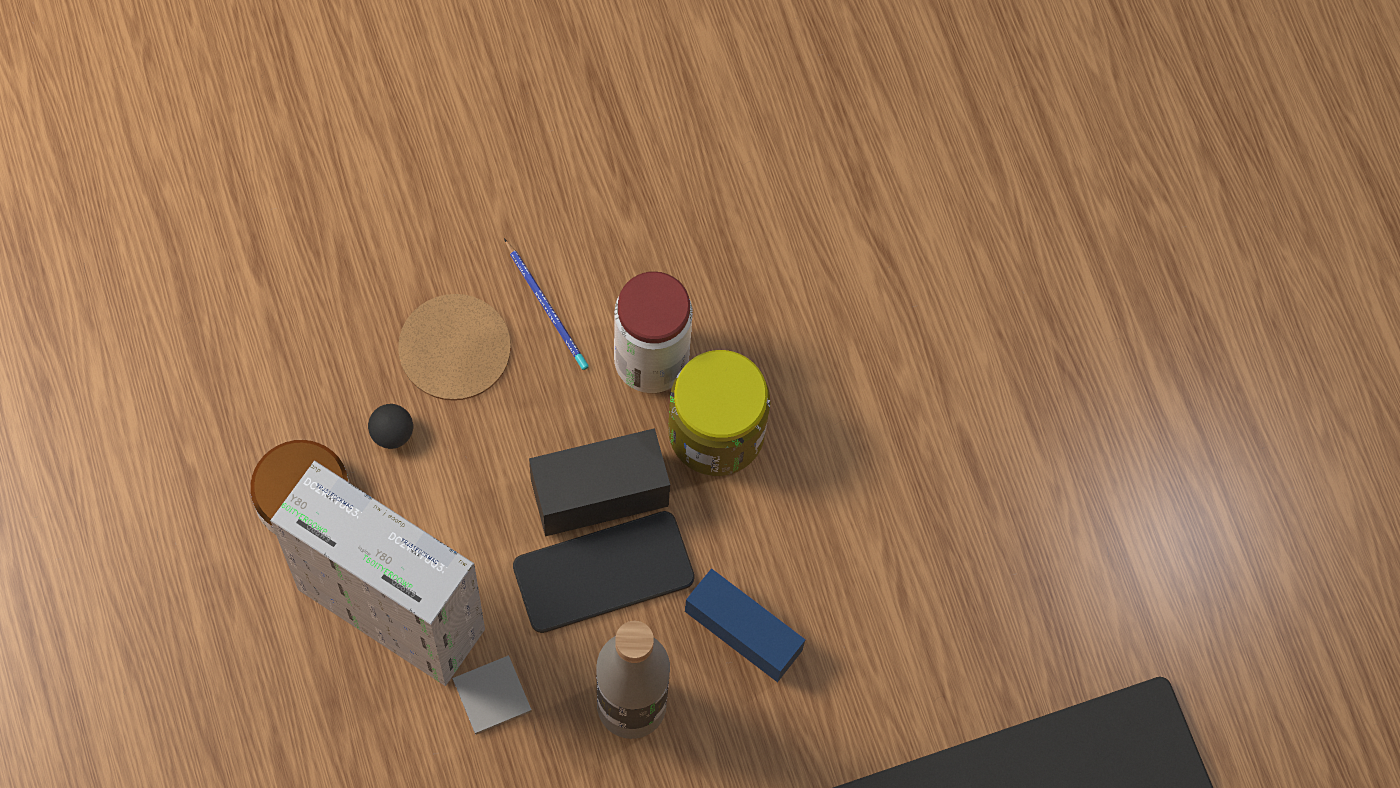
The range from the camera to the jar located at 652,331 is 2.36 m.
Along the camera's viewing axis, the pencil located at 547,307 is 2.50 m out.
The spot at 1370,564 appears at a camera distance of 2.46 m.
Looking through the camera, the tile located at 492,695 is about 2.39 m away.
As the crow flies, the jar located at 652,331 to the tile located at 492,695 is 0.34 m.
The box located at 380,572 has a depth from the camera of 2.20 m.
The segment joining the spot at 751,368 and the box located at 380,572 has a length of 0.39 m.
